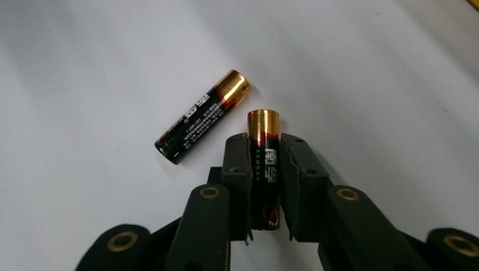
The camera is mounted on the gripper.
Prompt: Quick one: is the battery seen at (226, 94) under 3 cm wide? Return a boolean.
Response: True

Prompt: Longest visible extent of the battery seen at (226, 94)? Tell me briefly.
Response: Maybe 4.9 cm.

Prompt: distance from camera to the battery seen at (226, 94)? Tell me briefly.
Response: It's about 10.8 cm away.

